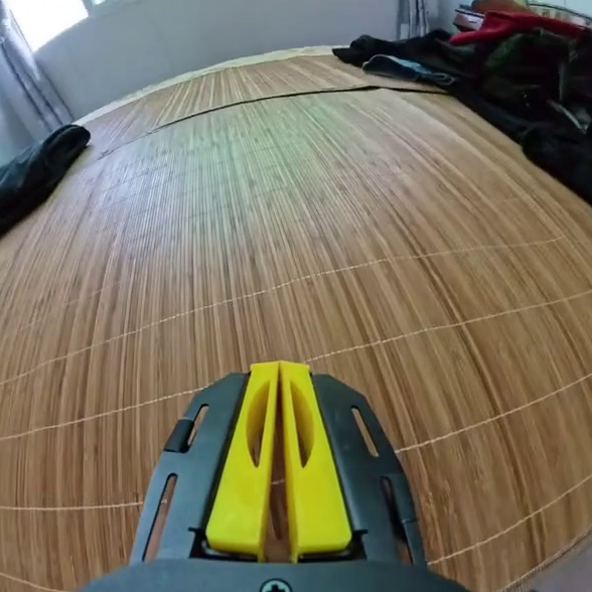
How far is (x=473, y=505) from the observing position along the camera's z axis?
0.117 metres

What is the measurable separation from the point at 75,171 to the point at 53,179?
70 mm

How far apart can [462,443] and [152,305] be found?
26.4cm

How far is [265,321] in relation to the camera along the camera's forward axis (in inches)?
8.22

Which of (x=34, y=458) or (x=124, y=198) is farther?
(x=124, y=198)

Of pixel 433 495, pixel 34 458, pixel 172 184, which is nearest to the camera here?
pixel 433 495

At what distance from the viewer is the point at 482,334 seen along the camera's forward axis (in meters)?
0.188

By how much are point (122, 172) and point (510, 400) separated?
2.015 feet

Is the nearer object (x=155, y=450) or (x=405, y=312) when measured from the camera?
(x=155, y=450)

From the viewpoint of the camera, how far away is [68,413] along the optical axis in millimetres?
179

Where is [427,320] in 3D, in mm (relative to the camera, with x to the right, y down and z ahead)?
(97, 14, 199)

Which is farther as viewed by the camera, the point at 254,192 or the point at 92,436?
the point at 254,192

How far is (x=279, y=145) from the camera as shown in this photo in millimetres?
393

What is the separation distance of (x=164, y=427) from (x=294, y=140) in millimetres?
406

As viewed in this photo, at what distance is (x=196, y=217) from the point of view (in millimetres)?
305

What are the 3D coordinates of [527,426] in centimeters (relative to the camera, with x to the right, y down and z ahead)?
(16.1, 7.6, 14.2)

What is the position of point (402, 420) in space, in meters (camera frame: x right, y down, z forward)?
(0.067, 0.073, 0.155)

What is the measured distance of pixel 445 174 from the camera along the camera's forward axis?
0.330 m

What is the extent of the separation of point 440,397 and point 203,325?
7.04 inches

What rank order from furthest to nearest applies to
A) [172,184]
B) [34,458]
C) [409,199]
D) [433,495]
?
[172,184] > [409,199] > [34,458] > [433,495]

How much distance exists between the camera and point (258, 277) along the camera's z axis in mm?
237

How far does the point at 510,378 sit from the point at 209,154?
1.503ft

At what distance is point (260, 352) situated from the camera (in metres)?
0.193
